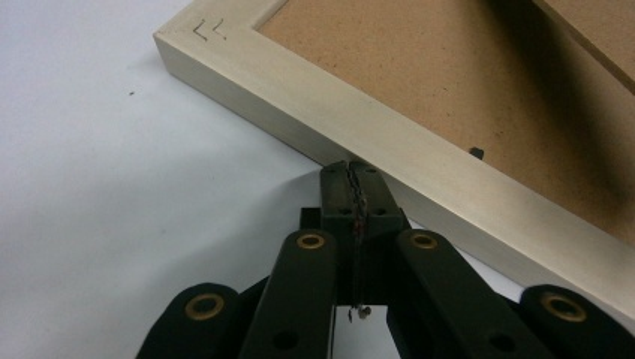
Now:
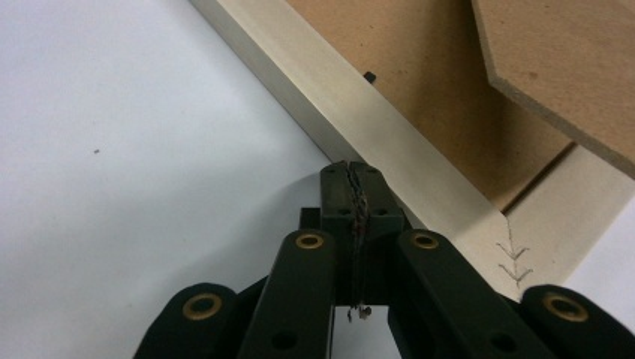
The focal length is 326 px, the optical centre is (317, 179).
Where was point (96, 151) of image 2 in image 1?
[130, 94]
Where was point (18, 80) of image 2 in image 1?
[56, 23]
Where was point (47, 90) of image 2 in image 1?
[82, 35]
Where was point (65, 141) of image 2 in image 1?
[100, 83]
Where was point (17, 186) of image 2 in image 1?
[57, 120]
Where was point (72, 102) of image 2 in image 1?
[107, 47]
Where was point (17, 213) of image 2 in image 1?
[58, 144]
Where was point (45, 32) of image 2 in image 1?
out of view
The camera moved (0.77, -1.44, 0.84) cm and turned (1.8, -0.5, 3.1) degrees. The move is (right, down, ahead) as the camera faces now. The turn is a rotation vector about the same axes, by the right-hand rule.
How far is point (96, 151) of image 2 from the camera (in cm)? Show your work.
Match in image 1: (130, 94)
Lens distortion: small
Without the rotation = (130, 94) rotated by (-1.8, 0.5, -3.1) degrees = (131, 115)
Parallax in y = 115 - 151 = -36 px
Pixels from centre = 115 - 179 = -64 px
Depth = (focal length · move down - pixels from centre · move ahead) / parallax = (326 · (-1.44) - (-64) · 0.84) / (-36) = (-469.44 - (-53.76)) / (-36) = -415.68 / (-36) = 11.5 cm
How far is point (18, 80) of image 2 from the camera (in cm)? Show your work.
Match in image 1: (56, 23)
Lens distortion: small
Without the rotation = (56, 23) rotated by (-1.8, 0.5, -3.1) degrees = (57, 50)
Parallax in x = 57 - 18 = 39 px
Pixels from centre = 57 - 317 = -260 px
Depth = (focal length · move right - pixels from centre · move ahead) / parallax = (326 · 0.77 - (-260) · 0.84) / 39 = (251.02 - (-218.4)) / 39 = 469.42 / 39 = 12.0 cm
